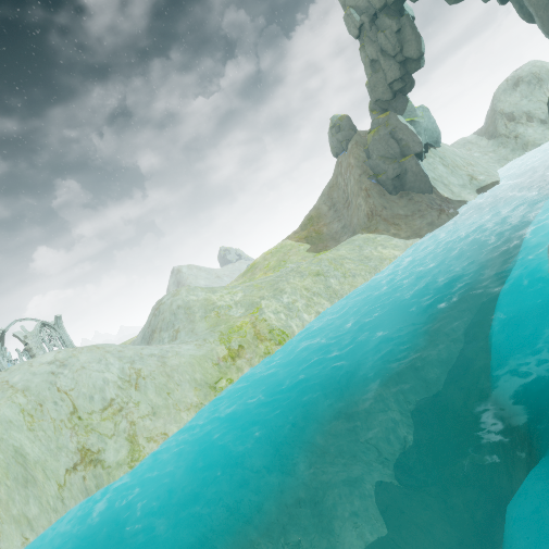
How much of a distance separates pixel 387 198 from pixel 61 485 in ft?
131

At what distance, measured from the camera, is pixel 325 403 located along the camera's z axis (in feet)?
75.7

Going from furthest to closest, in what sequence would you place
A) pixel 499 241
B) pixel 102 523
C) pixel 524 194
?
pixel 524 194 > pixel 499 241 > pixel 102 523

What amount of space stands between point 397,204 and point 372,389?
25.6 m

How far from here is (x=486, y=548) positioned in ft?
52.8

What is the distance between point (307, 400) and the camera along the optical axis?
76.0ft

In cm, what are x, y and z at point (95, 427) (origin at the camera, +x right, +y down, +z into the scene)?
(-1093, 930, 2179)

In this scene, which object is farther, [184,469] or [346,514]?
[184,469]

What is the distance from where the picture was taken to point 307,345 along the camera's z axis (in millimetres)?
27137

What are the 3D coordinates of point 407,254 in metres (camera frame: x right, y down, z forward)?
(12.98, -1.98, 33.84)

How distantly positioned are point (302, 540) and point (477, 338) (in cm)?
1829

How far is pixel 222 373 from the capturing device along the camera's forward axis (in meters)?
25.7

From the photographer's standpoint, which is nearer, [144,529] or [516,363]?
[516,363]

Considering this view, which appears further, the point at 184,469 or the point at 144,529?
the point at 184,469

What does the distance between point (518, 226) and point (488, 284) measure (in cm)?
1216

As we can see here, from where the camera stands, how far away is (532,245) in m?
20.3

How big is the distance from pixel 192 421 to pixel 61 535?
8213 millimetres

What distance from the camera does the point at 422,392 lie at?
2285cm

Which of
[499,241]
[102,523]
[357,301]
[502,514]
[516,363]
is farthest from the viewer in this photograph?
[499,241]

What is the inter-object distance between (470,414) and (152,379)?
65.8ft

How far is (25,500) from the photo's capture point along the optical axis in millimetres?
19040

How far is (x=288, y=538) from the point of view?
1648cm

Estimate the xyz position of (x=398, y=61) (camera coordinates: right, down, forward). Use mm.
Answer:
(15349, -26395, 41636)
